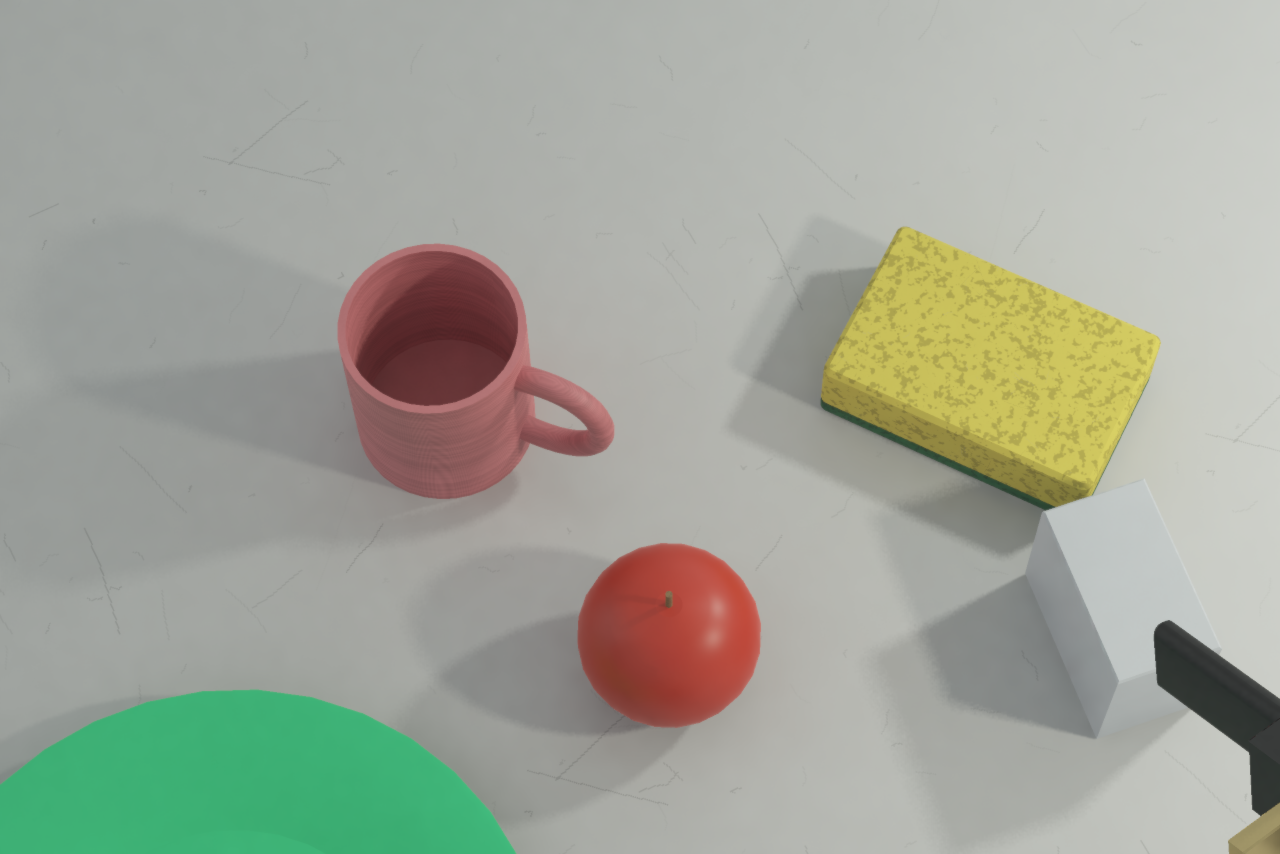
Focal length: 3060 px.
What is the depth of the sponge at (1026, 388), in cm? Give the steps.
Physical size: about 11.1 cm
Edge pixels: (854, 311), (1122, 432)
Size in the image = sqrt((1122 - 854)^2 + (432 - 311)^2) = 294 px
Distance = focal length * physical size / size in the image = 3060 * 11.1 / 294 = 115.5 cm
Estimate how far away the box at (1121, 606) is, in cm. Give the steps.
Physical size: about 8.9 cm
Edge pixels: (1076, 501), (1167, 714)
Size in the image = sqrt((1167 - 1076)^2 + (714 - 501)^2) = 232 px
Distance = focal length * physical size / size in the image = 3060 * 8.9 / 232 = 117.4 cm
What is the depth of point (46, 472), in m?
1.18
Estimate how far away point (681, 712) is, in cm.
109.4
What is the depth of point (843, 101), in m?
1.24
